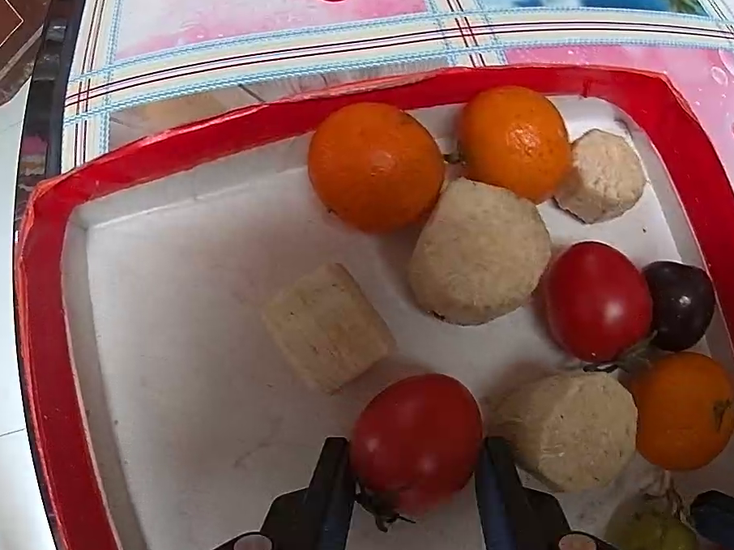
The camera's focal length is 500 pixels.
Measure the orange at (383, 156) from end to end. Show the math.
Actual size ≈ 3.1 cm
Opposite edges: (334, 214), (415, 120)
Apparent size = √((415 - 334)² + (214 - 120)²) = 124 px
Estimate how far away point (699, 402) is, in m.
0.118
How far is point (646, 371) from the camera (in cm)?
13.0
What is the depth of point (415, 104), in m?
0.131
